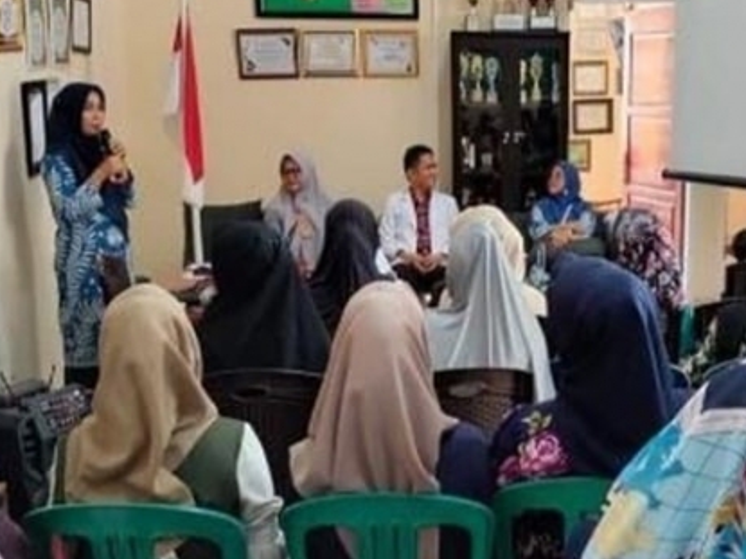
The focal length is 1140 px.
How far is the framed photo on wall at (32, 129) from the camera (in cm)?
442.2
